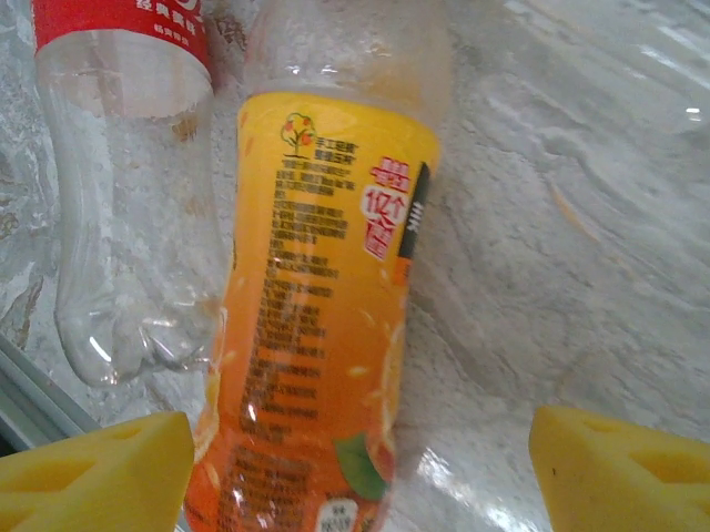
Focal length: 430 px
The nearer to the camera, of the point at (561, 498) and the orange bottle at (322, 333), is the point at (561, 498).
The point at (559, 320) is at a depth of 14 cm.
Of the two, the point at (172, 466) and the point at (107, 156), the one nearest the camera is the point at (172, 466).
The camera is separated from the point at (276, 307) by 11 cm.
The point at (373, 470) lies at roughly 12 cm from the camera.
